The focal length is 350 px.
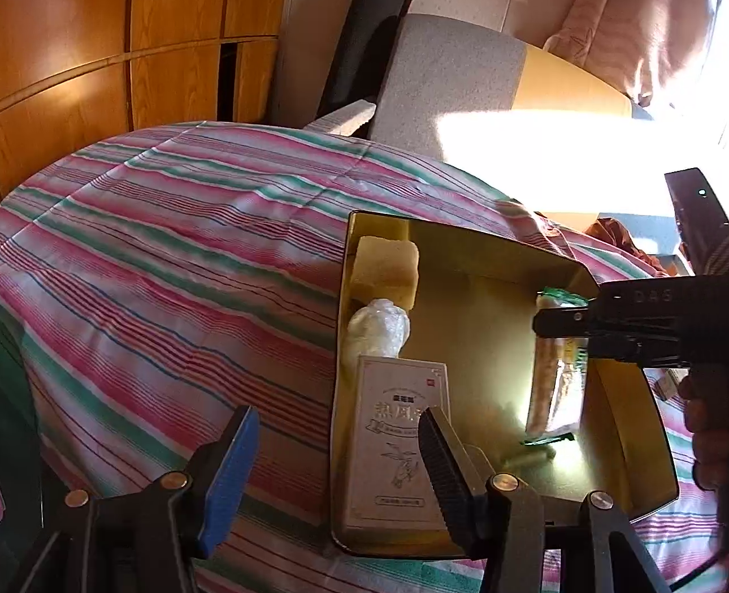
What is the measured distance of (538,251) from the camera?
33.9cm

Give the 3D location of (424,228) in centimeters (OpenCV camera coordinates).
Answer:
(5.8, -6.5, 32.6)

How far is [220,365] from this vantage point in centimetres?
22.3

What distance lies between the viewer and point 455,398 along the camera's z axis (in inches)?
9.72

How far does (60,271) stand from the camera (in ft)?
0.807

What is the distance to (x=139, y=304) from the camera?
248 mm

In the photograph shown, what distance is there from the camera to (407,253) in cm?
30.4

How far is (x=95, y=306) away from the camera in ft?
0.766

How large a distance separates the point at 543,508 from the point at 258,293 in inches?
10.39

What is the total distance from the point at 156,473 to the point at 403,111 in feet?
3.416

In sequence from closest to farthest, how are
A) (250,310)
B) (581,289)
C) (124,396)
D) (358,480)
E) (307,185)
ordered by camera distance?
(358,480)
(124,396)
(250,310)
(581,289)
(307,185)

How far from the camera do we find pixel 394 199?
0.452 meters

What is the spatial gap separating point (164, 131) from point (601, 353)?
732 mm

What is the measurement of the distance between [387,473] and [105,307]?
0.260 m

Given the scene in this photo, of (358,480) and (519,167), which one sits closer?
(358,480)

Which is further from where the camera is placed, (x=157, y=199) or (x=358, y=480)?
(x=157, y=199)

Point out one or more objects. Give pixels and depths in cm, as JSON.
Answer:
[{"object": "white carton", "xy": [390, 434], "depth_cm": 15.9}, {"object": "yellow sponge block", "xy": [385, 274], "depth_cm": 28.2}]

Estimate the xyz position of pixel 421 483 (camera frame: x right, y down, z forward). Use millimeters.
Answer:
(28, 86, 143)
